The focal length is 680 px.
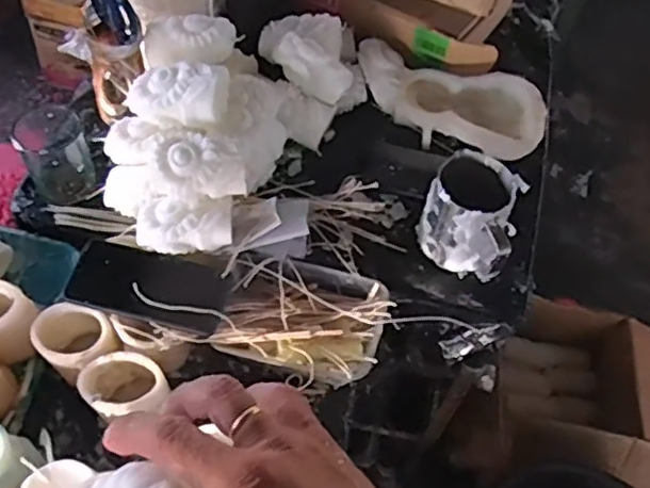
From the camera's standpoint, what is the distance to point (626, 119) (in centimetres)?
178.1

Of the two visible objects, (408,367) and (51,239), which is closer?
(51,239)

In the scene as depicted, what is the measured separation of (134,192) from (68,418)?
9.64 inches

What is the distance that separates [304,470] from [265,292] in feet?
1.393

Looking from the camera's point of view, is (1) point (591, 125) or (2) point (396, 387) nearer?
(2) point (396, 387)

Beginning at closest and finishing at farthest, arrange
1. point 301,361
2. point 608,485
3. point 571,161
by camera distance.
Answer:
point 301,361 → point 608,485 → point 571,161

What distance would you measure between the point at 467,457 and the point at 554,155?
0.896 meters

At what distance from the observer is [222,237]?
0.683 meters

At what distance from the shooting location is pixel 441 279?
74.2 cm

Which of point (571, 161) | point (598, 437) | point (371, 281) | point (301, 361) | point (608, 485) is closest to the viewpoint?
point (301, 361)

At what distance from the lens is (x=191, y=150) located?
670 millimetres

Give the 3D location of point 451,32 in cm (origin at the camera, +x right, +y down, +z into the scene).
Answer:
(16.0, -26.9, 85.8)

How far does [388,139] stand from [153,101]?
11.79 inches

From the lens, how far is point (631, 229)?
1.642 metres

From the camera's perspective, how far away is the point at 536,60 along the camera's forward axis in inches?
36.90

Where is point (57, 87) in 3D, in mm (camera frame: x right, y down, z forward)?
(-708, -413, 1787)

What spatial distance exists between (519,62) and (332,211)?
381 mm

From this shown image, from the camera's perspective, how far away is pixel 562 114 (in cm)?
178.9

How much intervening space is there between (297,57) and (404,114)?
160mm

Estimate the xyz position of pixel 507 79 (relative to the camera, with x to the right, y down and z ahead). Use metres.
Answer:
(0.227, -0.205, 0.841)

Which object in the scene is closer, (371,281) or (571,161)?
(371,281)

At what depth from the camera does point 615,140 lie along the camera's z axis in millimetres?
1791

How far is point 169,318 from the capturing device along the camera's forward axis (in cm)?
65.5
